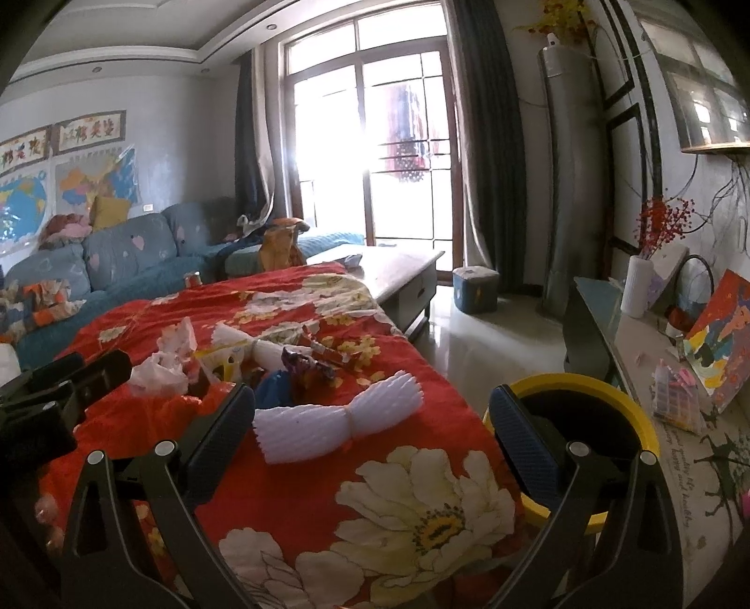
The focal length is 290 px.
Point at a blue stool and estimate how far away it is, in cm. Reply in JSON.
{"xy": [476, 288], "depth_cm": 168.2}
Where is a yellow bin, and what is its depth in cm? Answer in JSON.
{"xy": [586, 421], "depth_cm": 33.5}
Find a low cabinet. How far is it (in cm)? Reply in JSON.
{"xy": [604, 309], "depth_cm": 74.2}
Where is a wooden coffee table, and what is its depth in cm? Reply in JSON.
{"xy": [403, 271], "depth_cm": 126.5}
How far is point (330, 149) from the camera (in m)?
2.422
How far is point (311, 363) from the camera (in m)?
0.305
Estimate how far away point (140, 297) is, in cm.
142.9
